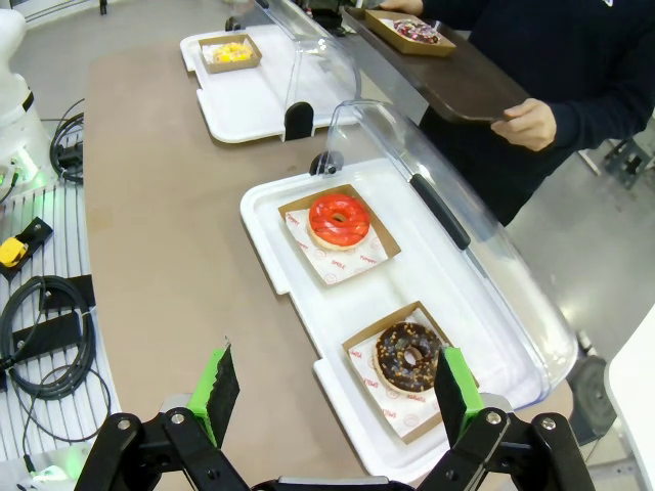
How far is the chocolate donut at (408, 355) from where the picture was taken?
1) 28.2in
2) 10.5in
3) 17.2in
3)
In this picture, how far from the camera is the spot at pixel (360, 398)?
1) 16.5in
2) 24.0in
1)
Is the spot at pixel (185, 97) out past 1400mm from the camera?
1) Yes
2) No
2)
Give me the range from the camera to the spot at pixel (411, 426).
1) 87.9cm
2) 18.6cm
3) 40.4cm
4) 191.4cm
3)
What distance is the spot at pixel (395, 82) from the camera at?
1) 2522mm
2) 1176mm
1)
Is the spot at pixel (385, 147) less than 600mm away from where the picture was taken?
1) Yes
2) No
1)
